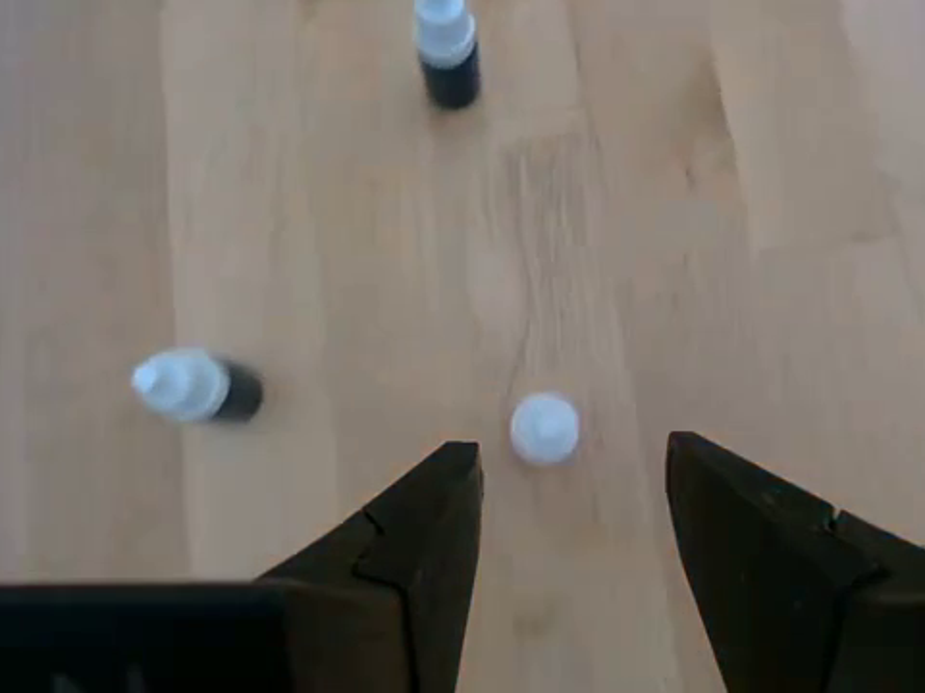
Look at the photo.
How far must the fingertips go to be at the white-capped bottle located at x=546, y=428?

I estimate 5.1 cm.

